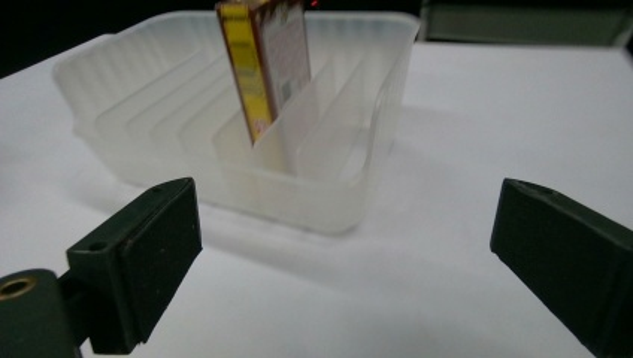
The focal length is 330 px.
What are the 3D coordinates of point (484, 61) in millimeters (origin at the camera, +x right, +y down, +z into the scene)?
(192, -133, 367)

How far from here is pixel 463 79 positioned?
341 millimetres

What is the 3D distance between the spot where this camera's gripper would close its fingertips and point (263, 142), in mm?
83

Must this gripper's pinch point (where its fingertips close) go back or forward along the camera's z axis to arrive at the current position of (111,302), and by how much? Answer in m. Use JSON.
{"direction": "back", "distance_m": 0.052}

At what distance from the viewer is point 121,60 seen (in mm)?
267

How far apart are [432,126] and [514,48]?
0.20 m

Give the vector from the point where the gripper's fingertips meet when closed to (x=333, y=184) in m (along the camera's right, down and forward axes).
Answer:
(0.000, -0.004, 0.054)

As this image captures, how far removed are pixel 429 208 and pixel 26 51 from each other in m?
1.14

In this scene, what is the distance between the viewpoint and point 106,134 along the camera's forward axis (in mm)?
224

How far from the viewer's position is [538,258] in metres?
0.08

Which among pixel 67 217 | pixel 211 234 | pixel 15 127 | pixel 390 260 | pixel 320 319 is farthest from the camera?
pixel 15 127

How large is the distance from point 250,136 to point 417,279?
0.443 ft

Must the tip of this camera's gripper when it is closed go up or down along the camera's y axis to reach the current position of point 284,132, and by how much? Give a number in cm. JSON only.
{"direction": "up", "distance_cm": 3.5}

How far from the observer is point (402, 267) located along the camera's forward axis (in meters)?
0.19

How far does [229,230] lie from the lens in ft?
0.71

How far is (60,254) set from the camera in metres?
0.21

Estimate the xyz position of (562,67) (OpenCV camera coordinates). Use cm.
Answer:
(26.1, -11.8, 34.2)

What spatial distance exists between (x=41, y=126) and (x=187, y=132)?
0.876 ft

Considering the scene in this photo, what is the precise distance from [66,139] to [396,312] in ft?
1.14

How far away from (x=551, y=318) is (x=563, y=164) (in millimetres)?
128

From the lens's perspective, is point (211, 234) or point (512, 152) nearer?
point (211, 234)

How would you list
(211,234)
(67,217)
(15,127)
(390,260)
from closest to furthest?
(390,260) → (211,234) → (67,217) → (15,127)

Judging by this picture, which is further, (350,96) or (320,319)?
(350,96)

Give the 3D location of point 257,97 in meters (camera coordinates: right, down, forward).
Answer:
(-0.035, -0.048, 0.193)

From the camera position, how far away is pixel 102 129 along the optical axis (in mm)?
223

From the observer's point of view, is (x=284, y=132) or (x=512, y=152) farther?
(x=512, y=152)

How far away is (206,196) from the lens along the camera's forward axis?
0.22 meters
